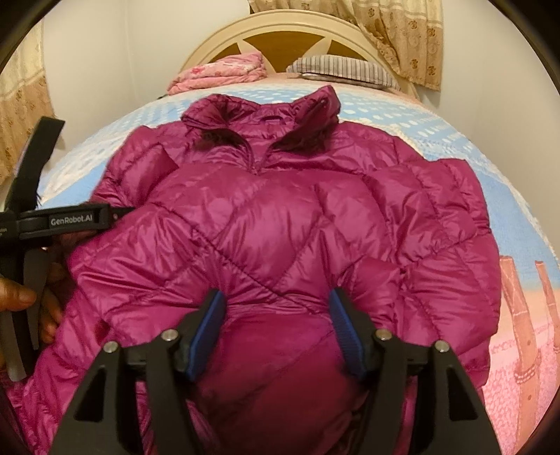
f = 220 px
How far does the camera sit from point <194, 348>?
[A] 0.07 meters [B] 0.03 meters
[A]
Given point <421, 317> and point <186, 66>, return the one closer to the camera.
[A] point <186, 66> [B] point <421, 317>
[B]
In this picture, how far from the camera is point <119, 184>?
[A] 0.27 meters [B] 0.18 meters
[B]
